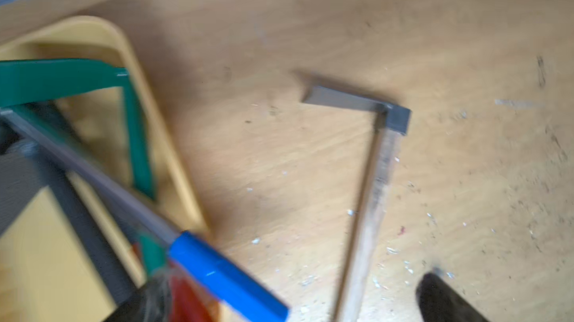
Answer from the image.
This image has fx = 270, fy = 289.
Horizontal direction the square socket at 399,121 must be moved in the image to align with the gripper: left.
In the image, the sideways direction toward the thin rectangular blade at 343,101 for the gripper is right.
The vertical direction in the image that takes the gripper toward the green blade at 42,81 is up.
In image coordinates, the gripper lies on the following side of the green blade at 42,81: right.
